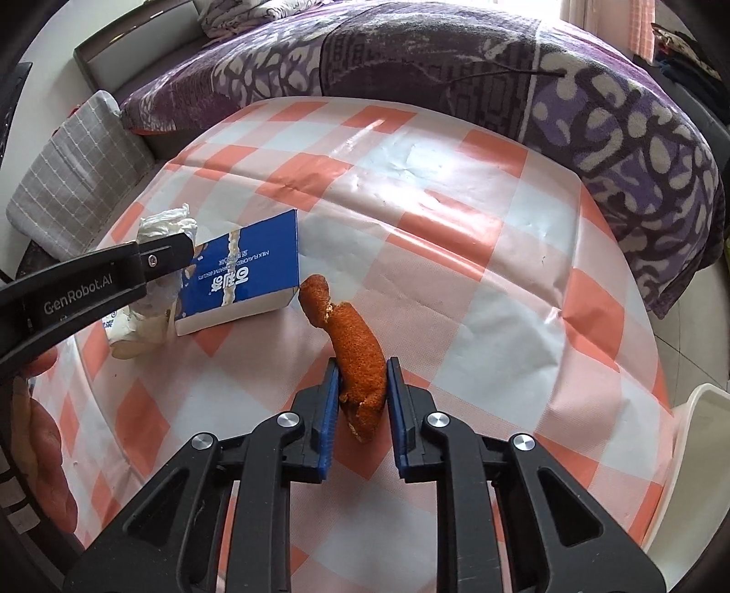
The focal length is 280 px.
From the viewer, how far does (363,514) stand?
10.4 centimetres

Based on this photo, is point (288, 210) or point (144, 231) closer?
point (144, 231)

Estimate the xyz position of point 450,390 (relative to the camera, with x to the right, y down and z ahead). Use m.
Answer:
(0.040, 0.043, 0.123)

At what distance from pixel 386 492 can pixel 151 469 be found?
15.8 centimetres

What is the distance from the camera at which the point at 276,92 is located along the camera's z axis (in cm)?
33.9

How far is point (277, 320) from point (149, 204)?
25.2 centimetres

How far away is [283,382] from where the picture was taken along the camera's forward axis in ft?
0.46

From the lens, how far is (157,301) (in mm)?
120

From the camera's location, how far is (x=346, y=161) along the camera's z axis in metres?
0.20

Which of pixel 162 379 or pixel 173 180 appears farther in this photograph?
pixel 173 180

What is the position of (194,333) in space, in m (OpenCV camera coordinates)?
(-0.114, 0.024, 0.163)

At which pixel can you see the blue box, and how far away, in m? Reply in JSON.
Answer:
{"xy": [241, 283], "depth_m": 0.147}

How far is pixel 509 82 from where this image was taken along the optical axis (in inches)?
7.52

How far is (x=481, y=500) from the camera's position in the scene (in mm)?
46

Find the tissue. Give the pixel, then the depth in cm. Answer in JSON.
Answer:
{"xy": [167, 225], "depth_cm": 12.0}

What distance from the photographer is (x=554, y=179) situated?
0.18 m

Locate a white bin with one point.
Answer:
(698, 478)

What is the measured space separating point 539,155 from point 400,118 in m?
0.14

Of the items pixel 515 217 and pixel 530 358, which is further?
pixel 515 217

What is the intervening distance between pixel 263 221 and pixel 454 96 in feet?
0.79
